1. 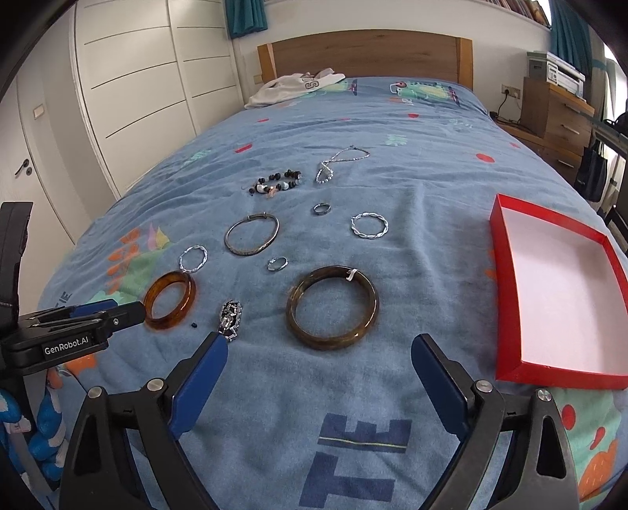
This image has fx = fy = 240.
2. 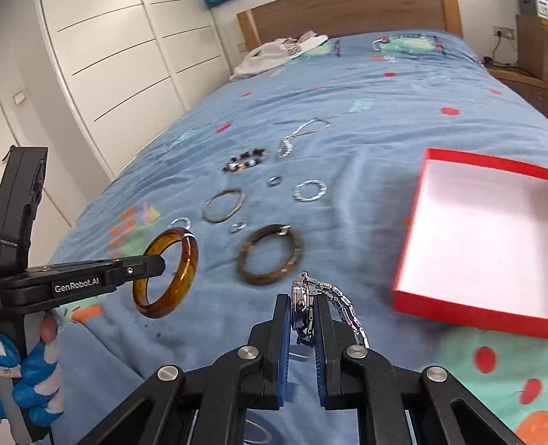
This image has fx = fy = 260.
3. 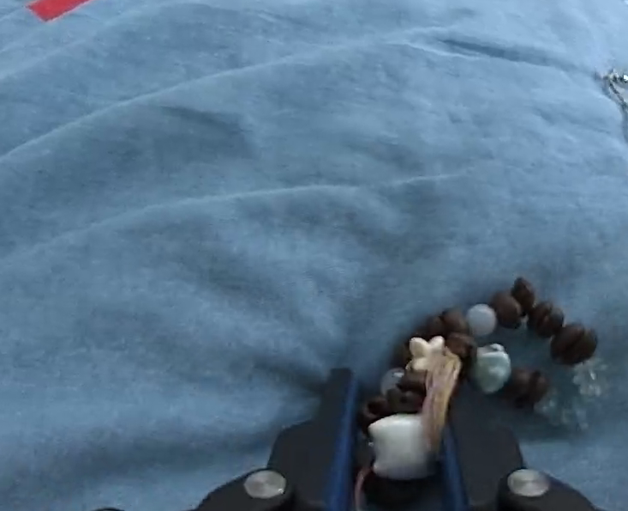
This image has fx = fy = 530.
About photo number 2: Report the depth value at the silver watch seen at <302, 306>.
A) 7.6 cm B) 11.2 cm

B)

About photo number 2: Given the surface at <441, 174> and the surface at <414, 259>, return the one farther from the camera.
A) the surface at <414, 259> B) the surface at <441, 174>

B)

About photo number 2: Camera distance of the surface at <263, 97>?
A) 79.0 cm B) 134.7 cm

A)

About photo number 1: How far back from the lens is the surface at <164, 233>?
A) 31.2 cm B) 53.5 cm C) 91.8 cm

A)

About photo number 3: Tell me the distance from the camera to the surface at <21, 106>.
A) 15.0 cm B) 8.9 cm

A)

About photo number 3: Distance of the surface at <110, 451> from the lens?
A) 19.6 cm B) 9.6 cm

B)

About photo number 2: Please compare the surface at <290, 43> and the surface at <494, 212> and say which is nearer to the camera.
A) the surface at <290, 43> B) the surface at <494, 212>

B)

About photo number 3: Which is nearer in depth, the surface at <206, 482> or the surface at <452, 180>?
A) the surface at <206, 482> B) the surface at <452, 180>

A)

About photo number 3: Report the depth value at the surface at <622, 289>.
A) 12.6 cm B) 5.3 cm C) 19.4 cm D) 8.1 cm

A)

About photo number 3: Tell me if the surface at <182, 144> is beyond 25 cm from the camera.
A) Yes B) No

B)

